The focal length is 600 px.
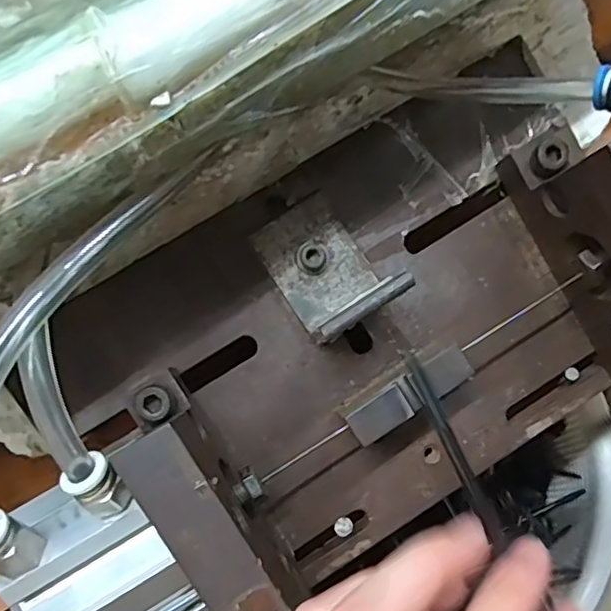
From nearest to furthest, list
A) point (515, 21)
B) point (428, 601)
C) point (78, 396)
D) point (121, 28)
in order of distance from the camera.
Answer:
1. point (428, 601)
2. point (121, 28)
3. point (78, 396)
4. point (515, 21)

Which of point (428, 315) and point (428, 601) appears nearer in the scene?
point (428, 601)

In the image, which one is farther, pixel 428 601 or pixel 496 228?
pixel 496 228

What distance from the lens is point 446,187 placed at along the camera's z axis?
0.251 m

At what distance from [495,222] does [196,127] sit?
13.5 centimetres

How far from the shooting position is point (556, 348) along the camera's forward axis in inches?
9.78

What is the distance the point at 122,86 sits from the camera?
0.529 feet

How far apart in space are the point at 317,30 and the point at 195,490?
0.130 metres

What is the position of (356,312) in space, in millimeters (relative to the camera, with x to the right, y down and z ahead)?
(18, 4, 194)

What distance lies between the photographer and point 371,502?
23.8 cm

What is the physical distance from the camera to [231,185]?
26.3 cm

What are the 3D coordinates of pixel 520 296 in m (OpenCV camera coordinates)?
(0.093, -0.002, 0.248)

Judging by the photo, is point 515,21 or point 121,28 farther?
point 515,21

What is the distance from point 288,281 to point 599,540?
0.328 m

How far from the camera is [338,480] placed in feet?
0.782

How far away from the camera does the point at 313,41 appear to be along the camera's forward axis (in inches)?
6.87

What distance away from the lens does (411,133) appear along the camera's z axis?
25.2cm

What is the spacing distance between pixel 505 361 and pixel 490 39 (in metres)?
0.141

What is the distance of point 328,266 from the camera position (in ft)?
0.789

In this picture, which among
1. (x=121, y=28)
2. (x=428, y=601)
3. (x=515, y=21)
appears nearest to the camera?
(x=428, y=601)

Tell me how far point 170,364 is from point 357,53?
0.426 ft

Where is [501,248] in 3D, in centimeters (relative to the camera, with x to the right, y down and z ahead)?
(8.4, -2.2, 25.0)

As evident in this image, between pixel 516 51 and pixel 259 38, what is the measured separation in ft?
0.457
